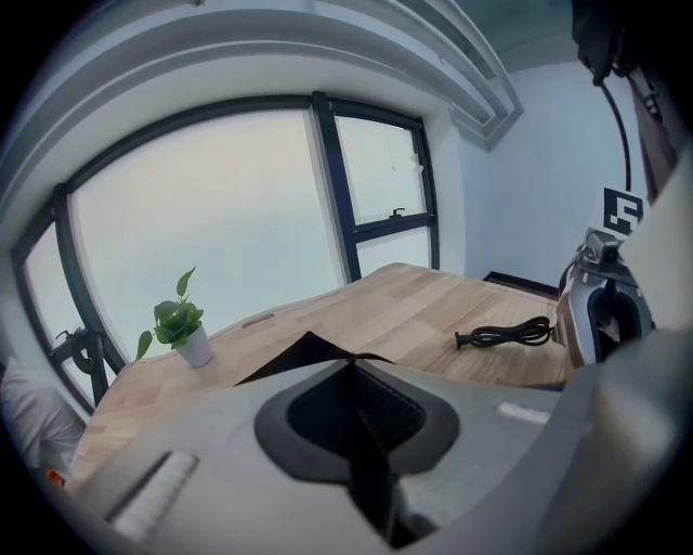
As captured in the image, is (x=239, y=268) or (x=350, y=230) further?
(x=350, y=230)

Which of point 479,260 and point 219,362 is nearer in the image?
point 219,362

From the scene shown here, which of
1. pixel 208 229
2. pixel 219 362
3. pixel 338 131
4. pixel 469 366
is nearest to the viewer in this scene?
pixel 469 366

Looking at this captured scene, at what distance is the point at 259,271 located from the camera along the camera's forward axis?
807mm

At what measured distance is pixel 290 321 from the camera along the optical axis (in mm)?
478

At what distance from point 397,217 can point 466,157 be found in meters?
0.78

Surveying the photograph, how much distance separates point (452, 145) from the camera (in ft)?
2.94

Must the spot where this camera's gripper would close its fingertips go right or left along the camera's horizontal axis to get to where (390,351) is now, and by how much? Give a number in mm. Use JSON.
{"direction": "right", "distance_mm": 72}

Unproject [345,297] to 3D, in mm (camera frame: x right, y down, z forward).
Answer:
(-15, 58, 560)

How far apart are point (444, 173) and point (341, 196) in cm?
91.3

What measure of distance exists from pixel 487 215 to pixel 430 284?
1438 mm

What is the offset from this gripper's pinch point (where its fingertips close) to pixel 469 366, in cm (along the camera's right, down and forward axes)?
(19.7, 9.5, 11.5)

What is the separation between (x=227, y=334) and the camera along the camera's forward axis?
1.491 ft

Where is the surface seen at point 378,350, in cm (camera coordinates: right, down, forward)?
(5.7, 14.2, 31.5)

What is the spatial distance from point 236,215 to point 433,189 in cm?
144.0

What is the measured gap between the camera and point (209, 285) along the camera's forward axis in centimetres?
68.8

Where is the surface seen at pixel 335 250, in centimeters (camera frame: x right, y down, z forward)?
(-9.3, -18.5, 99.4)

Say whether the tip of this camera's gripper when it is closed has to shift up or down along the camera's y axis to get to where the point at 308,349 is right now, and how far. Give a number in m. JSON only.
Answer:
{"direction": "down", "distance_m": 0.101}

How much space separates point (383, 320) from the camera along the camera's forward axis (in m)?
0.41

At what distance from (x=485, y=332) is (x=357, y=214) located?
938mm

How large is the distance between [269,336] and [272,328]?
1.41 inches

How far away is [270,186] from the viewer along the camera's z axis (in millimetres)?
729

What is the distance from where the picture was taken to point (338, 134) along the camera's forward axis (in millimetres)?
739

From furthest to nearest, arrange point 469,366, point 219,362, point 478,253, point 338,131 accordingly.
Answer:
point 478,253
point 338,131
point 219,362
point 469,366

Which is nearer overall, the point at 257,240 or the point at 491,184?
the point at 257,240

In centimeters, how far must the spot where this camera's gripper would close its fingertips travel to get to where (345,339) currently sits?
26.7

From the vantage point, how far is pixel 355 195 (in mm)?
960
